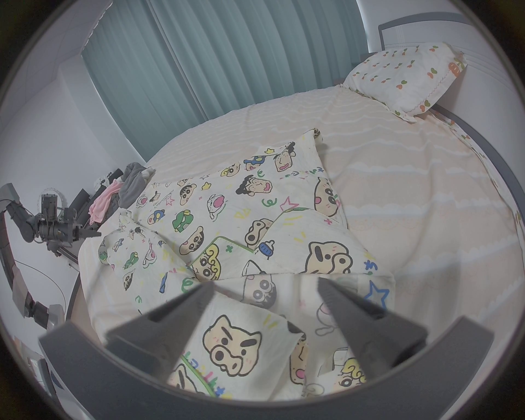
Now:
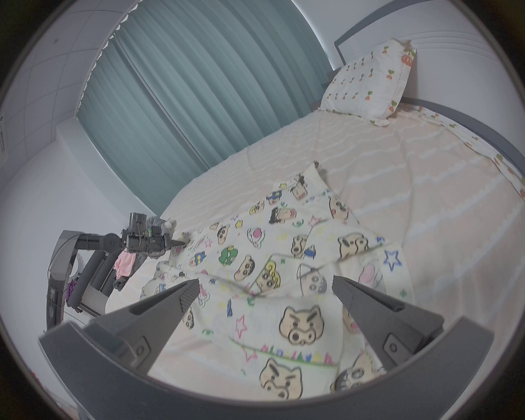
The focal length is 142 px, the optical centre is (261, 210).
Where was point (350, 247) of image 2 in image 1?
[324, 262]
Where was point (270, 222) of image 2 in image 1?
[237, 192]
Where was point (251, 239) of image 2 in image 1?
[209, 207]
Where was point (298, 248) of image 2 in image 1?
[254, 237]
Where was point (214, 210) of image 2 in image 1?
[191, 164]
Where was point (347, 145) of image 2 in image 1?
[362, 126]
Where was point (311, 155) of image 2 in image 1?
[315, 125]
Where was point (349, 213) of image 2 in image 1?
[339, 209]
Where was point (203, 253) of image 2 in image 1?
[162, 211]
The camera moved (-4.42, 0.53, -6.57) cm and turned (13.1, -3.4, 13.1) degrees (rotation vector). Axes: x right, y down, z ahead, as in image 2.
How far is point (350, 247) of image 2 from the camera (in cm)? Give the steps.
Match in image 1: (324, 262)
Lens distortion: too large to triangulate
Depth by eye ≈ 15.8 cm
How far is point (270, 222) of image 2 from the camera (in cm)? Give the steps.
Match in image 1: (237, 192)
Lens distortion: small
Corrected for the turn = (237, 192) rotated by (-13.1, 3.4, -13.1) degrees = (246, 229)
Disparity in x = 246 - 270 = -24 px
Pixels from centre = 246 - 261 = -15 px
Depth = (focal length · move right - pixels from centre · move ahead) / disparity = (142 · (-4.42) - (-15) · (-6.57)) / (-24) = (-627.64 - 98.55) / (-24) = -726.19 / (-24) = 30.3 cm
